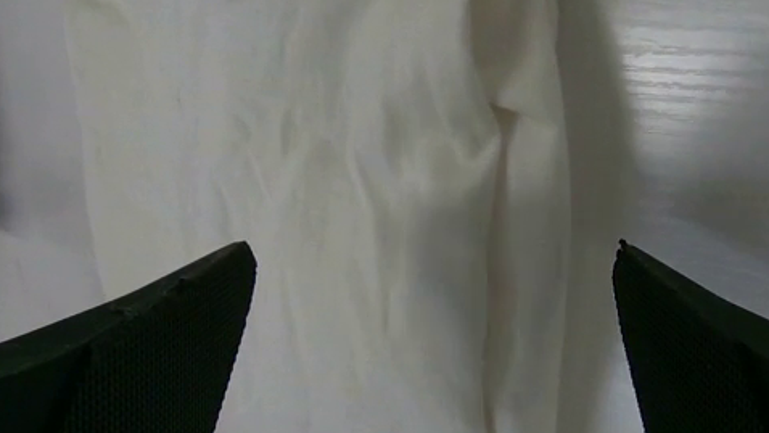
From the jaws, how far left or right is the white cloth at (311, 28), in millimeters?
Left by 37 millimeters
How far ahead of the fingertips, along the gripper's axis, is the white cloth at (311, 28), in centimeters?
About 6.9 centimeters
